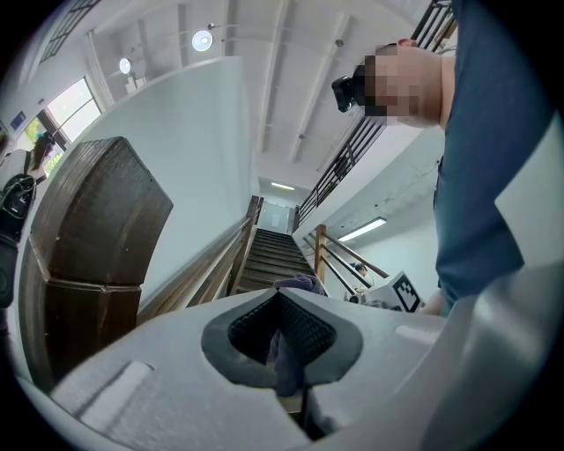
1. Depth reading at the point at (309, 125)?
About 3.93 m.
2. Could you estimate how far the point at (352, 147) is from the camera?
About 2.07 m.
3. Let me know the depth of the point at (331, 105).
About 3.16 m.
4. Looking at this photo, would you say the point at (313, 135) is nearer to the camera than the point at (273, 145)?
Yes.
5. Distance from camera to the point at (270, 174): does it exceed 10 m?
No.
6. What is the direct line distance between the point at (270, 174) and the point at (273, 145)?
About 1.21 m.
